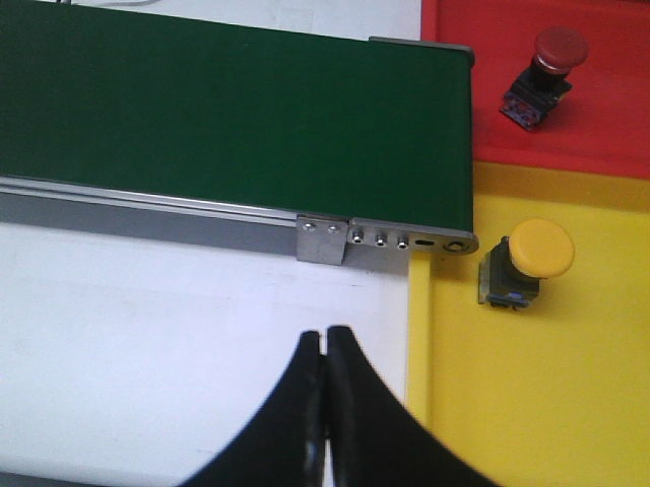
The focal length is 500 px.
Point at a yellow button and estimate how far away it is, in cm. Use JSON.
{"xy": [542, 251], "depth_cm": 29.6}
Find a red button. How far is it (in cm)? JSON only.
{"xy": [561, 46], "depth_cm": 36.6}
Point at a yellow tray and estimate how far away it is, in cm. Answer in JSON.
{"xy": [535, 393], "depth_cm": 33.2}
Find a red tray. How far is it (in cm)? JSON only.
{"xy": [596, 132], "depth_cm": 42.8}
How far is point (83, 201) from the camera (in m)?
0.321
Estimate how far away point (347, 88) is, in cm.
35.4
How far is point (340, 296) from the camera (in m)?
0.359
